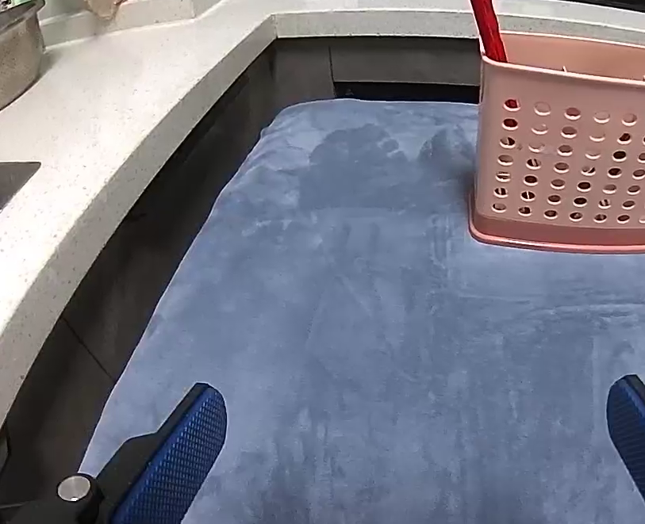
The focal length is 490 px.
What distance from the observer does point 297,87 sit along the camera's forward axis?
743 millimetres

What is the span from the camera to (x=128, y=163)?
406 millimetres

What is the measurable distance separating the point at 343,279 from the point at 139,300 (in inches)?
8.98

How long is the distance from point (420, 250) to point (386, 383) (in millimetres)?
114

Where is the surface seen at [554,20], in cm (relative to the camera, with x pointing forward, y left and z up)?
(54.6, -30.1, 33.0)

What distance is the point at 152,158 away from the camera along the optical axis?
1.442 ft

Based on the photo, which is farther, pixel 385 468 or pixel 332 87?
pixel 332 87

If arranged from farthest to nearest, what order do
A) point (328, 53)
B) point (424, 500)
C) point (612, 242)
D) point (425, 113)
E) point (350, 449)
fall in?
point (328, 53)
point (425, 113)
point (612, 242)
point (350, 449)
point (424, 500)

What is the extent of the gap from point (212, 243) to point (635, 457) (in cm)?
35.9

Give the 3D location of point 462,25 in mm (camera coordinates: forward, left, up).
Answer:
(591, -182, 324)

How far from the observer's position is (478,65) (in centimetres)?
63.9

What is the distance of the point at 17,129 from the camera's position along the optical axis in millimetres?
508

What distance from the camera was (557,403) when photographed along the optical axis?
0.845 ft

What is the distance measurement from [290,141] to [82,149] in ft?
0.700

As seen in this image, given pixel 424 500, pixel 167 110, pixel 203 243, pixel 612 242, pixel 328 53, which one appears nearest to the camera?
pixel 424 500

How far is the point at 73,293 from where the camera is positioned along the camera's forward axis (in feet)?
1.215

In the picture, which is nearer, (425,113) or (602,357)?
(602,357)

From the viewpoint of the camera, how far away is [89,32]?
2.394 ft

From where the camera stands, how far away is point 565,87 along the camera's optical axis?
0.813 feet

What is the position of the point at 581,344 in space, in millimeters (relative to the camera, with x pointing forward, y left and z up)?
(281, -165, -55)

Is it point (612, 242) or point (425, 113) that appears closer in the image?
point (612, 242)

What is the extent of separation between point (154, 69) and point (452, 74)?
41.9 cm

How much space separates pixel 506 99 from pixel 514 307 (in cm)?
13.9
